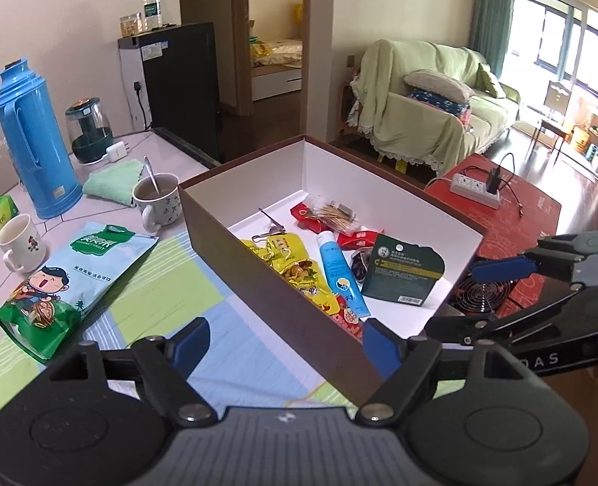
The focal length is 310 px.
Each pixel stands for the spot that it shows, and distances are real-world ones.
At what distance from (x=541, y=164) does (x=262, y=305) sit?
152.01 inches

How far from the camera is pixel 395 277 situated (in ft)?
1.209

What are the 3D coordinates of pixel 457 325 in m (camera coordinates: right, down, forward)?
(0.097, 0.050, 0.167)

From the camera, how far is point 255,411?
60mm

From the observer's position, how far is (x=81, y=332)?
0.338 m

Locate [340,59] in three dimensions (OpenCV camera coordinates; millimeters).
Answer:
(293, -1242, 1828)

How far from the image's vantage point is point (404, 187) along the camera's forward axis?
0.419 m

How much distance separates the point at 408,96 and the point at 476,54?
1.982m

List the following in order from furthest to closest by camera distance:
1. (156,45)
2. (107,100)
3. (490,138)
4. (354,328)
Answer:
1. (490,138)
2. (107,100)
3. (156,45)
4. (354,328)

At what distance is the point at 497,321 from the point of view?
0.465ft

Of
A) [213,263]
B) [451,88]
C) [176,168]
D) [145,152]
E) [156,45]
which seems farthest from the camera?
[451,88]

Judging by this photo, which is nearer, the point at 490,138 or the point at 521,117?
the point at 490,138

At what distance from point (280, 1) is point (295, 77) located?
4.627ft

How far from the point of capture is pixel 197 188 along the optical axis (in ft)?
1.350

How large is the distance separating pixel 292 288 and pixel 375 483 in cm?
23.6

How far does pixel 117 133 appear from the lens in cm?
112.2

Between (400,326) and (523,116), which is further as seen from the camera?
(523,116)

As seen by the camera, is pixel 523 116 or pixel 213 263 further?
pixel 523 116

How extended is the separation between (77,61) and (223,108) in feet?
7.237

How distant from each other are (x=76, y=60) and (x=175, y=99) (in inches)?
19.21

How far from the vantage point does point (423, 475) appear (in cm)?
4.0

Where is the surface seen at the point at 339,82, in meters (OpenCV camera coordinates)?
(0.291, -1.114, 1.952)

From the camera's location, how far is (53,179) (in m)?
0.488
